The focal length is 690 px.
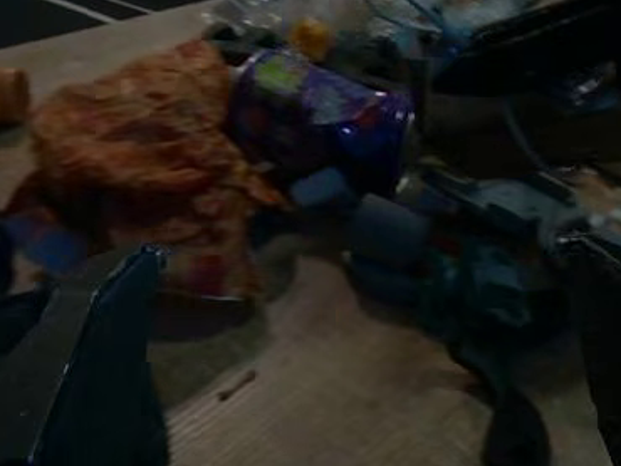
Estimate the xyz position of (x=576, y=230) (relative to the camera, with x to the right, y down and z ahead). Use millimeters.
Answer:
(131, -2, 336)

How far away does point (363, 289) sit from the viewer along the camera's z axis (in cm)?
31.5

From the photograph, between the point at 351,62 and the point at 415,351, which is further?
the point at 351,62

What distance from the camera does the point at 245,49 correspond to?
49.3 centimetres

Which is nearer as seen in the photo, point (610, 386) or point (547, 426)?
point (610, 386)

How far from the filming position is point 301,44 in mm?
458

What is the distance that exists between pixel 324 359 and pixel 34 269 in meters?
0.138

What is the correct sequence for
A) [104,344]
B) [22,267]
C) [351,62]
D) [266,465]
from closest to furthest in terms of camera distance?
[104,344] → [266,465] → [22,267] → [351,62]

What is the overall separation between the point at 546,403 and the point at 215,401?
12.2cm

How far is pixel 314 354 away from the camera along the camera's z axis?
0.922ft

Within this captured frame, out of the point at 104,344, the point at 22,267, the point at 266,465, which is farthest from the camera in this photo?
the point at 22,267

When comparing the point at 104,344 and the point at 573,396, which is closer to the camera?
the point at 104,344

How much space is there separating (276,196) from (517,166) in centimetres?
11.4

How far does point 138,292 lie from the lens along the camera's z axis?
0.319ft

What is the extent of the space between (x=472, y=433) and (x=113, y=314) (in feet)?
0.626

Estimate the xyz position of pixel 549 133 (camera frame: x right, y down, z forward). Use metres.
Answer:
(0.105, -0.044, 0.294)

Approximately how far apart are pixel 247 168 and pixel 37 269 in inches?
4.11

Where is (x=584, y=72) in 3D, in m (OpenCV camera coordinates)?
(0.115, -0.067, 0.279)

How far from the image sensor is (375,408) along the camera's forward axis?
0.258 m

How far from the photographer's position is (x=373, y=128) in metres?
0.335

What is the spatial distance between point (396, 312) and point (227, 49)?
283mm

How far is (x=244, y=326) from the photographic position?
0.971 ft

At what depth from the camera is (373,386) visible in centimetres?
26.7
